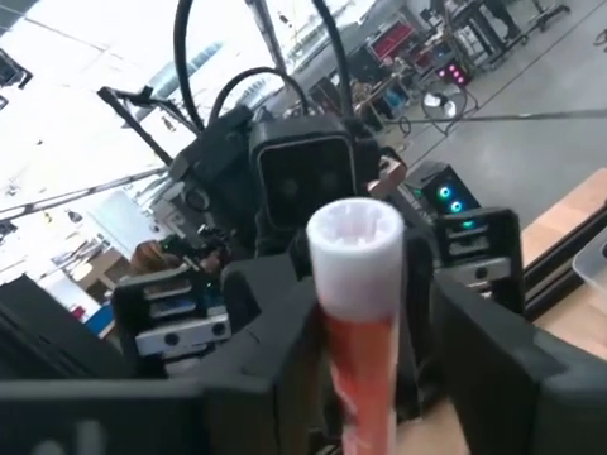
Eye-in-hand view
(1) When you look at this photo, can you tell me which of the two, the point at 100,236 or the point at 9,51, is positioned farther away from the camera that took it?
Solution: The point at 100,236.
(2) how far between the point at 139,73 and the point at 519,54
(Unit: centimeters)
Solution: 348 centimetres.
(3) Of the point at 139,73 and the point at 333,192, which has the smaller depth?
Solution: The point at 333,192.
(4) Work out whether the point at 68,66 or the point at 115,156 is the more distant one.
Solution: The point at 115,156.
